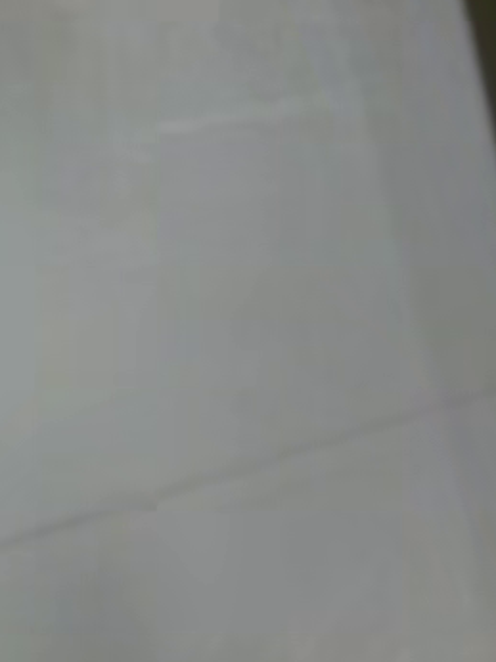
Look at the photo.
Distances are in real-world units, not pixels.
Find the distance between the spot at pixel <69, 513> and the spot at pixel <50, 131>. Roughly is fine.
Roughly 103 millimeters.
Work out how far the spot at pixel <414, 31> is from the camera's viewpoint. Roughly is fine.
Close to 212 millimeters.
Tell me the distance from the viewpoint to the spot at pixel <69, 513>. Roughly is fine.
Close to 207 millimeters.
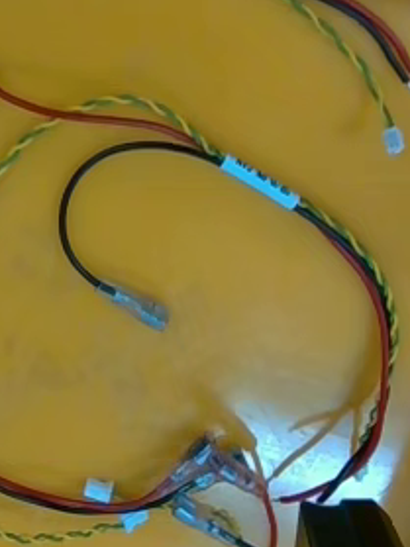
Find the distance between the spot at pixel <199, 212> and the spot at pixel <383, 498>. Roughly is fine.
Roughly 117 millimeters.
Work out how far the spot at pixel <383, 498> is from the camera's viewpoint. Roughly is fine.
Close to 263 millimeters.
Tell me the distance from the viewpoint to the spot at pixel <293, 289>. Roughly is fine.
Close to 221 millimeters.
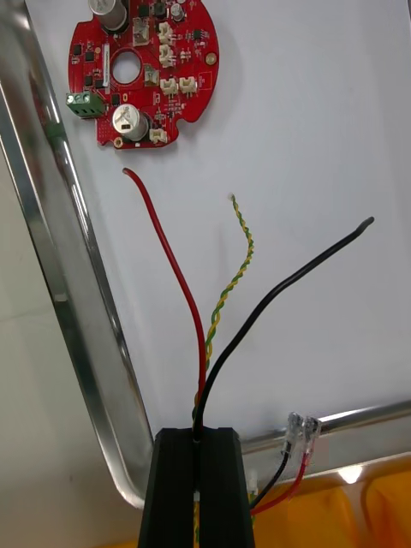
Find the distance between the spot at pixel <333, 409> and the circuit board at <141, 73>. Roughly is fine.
Roughly 238 millimeters.
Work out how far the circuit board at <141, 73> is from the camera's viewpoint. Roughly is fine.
Close to 190 millimeters.
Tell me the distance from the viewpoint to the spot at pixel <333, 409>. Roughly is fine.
Close to 220 millimeters.
